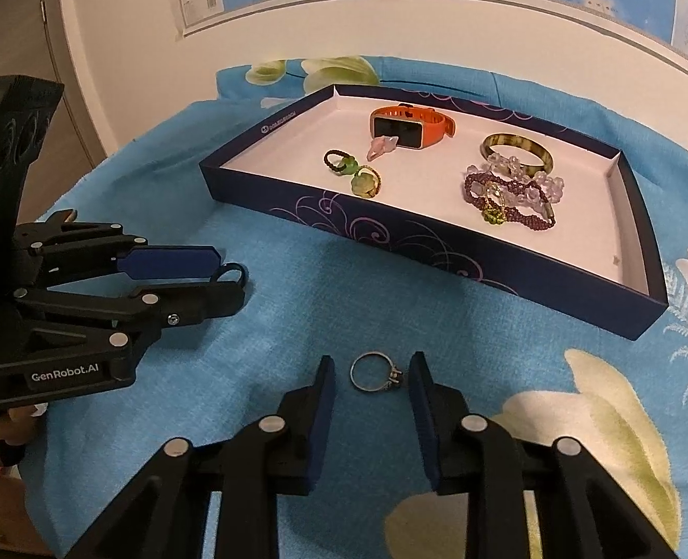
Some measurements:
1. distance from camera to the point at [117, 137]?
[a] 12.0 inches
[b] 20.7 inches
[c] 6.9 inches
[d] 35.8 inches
d
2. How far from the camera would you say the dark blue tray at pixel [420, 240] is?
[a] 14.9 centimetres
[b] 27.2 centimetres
a
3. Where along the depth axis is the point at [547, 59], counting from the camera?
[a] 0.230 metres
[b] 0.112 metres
a
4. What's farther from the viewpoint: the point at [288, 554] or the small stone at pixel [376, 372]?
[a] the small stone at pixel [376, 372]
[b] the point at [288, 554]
a
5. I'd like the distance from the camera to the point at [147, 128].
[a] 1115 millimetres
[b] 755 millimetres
b
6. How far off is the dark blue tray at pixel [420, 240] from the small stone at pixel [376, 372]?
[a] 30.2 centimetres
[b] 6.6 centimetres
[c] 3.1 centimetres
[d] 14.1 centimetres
b
